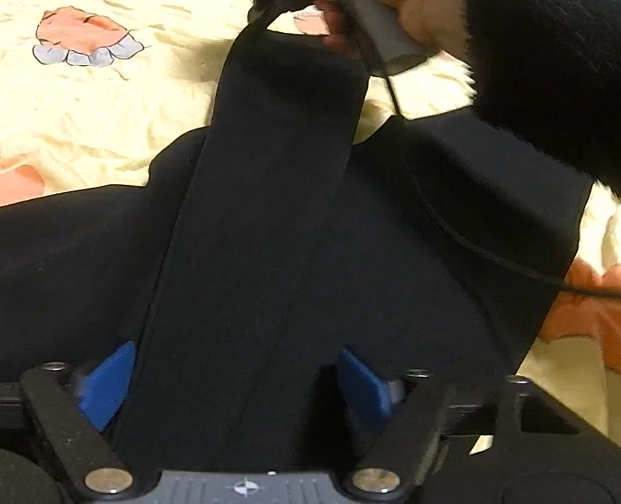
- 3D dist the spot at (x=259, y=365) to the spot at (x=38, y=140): 0.19m
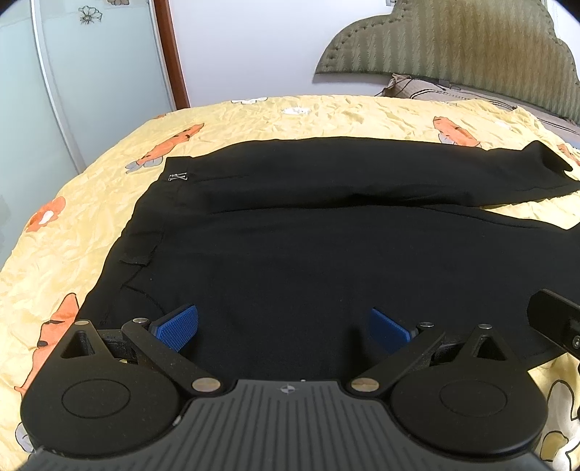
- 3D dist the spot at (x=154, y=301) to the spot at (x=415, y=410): 0.21m
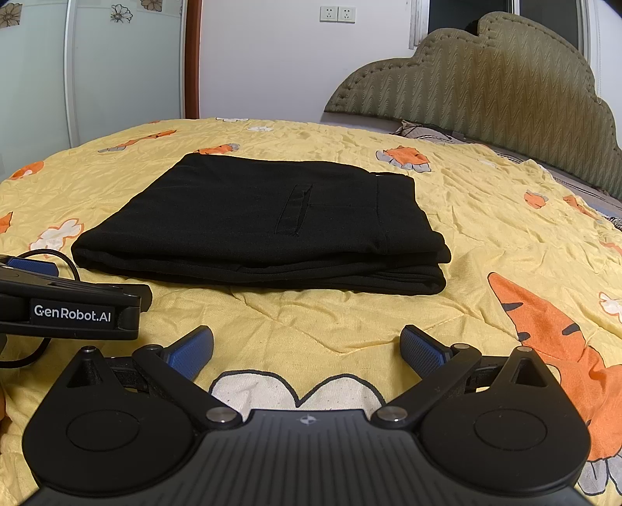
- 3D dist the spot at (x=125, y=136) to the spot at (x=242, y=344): 0.66m
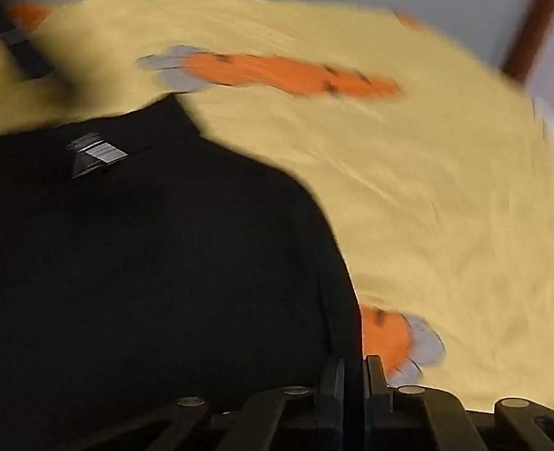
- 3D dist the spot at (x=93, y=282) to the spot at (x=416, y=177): 0.19m
